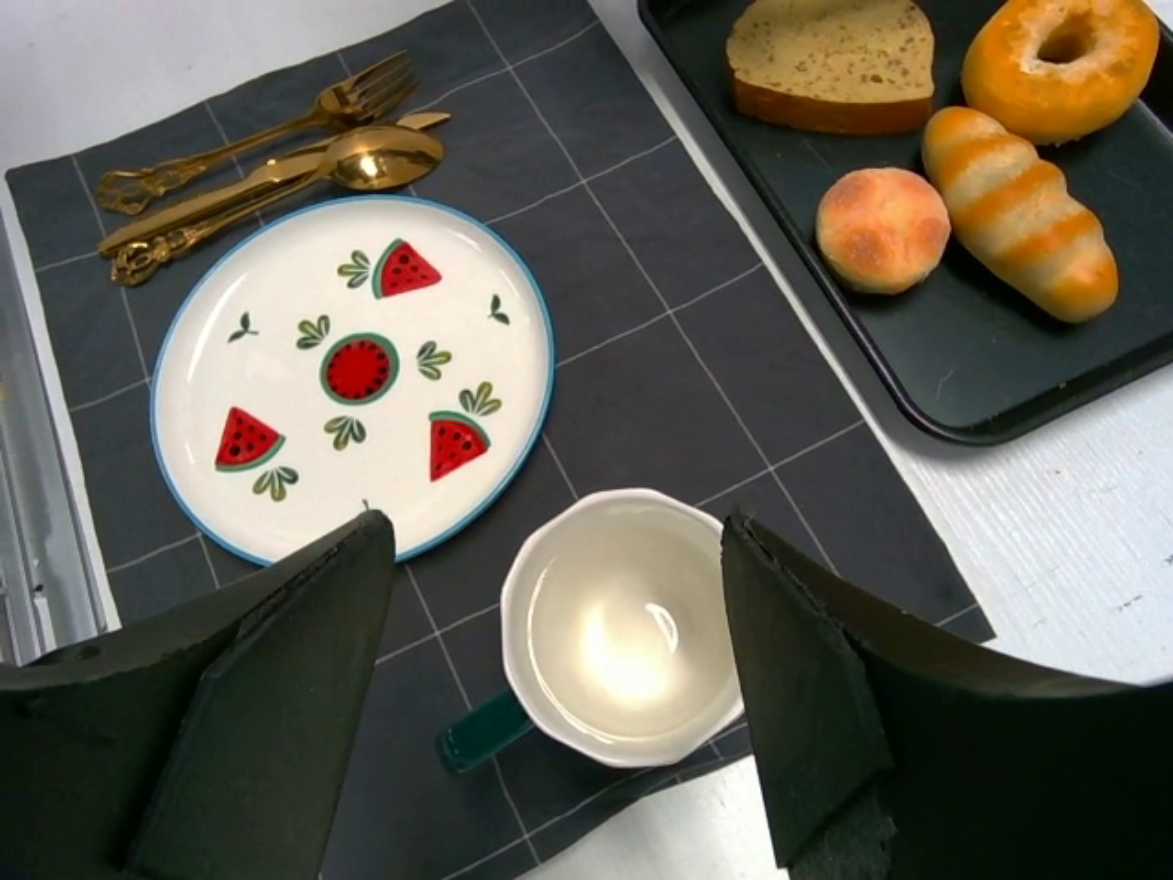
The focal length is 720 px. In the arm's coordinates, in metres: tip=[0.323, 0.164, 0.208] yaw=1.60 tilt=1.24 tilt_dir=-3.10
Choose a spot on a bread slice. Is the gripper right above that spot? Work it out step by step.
Bread slice: pixel (816, 65)
Spot straight below the gripper: (595, 628)
Gap right in the image ≈ 0.123 m
Gap up in the image ≈ 0.300 m
Image right, in the arm's axes = (cos(yaw), sin(yaw)) = (cos(1.60), sin(1.60)) = (-0.029, 1.000)
Image up, in the arm's axes = (-sin(yaw), cos(yaw)) = (-1.000, -0.029)
Move = gap right · image right + gap up · image up = 0.123 · (-0.029, 1.000) + 0.300 · (-1.000, -0.029) = (-0.304, 0.114) m
Goal = tip + move = (0.323, 0.164) + (-0.304, 0.114) = (0.019, 0.278) m
Distance to move = √((-0.304)² + 0.114²) = 0.325 m
Lined up (within 0.02 m)? 0.325 ≥ 0.02, so no
